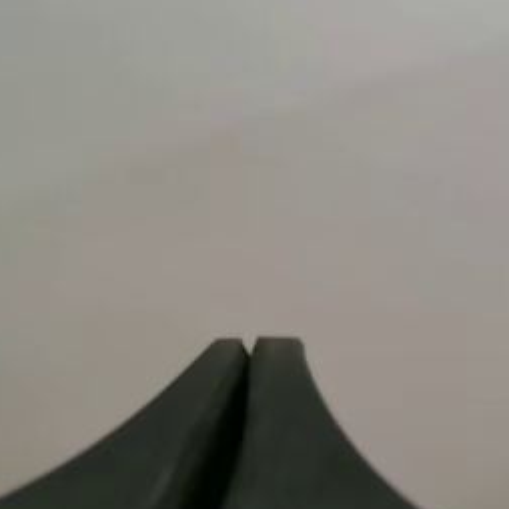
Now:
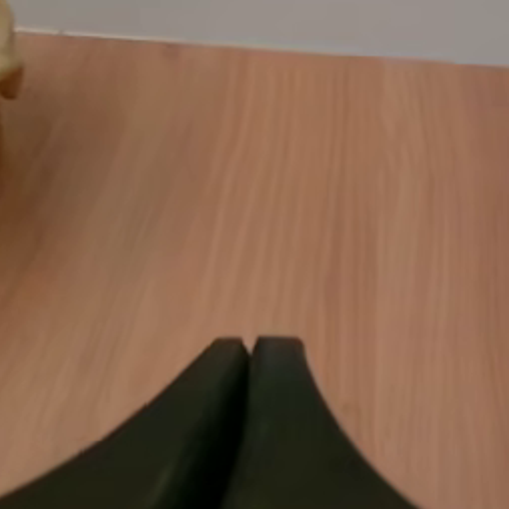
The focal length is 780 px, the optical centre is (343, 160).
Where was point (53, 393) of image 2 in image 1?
out of view
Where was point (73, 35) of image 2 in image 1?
out of view
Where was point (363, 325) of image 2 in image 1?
out of view
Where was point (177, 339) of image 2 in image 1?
out of view
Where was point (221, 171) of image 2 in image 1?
out of view
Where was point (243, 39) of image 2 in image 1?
out of view
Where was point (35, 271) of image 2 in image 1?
out of view
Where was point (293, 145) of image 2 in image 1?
out of view
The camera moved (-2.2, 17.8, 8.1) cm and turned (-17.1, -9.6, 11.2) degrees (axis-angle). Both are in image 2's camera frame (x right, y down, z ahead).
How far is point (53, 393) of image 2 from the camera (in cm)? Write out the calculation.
Same point in image 1: out of view, so can't triangulate
Estimated depth: about 30.0 cm
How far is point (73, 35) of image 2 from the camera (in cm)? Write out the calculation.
Same point in image 1: out of view, so can't triangulate
Estimated depth: about 48.4 cm
